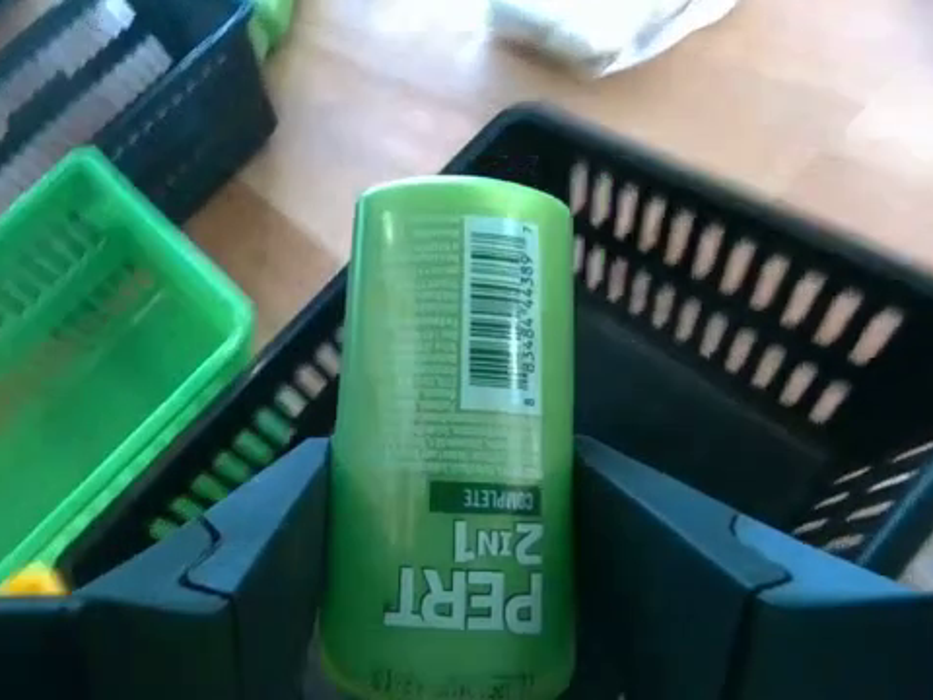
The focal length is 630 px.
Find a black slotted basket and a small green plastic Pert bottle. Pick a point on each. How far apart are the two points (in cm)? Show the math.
Black slotted basket: at (772, 341), depth: about 13.1 cm
Small green plastic Pert bottle: at (440, 428), depth: about 9.0 cm
Gap across the image: about 7.4 cm
Depth gap = 13.1 - 9.0 = 4.1 cm
Straight-line distance = sqrt(gap across the image^2 + depth gap^2) = sqrt(7.4^2 + 4.1^2) = 8.5 cm
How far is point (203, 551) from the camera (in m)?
0.065
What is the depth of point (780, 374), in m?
0.137
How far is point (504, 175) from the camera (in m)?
0.155
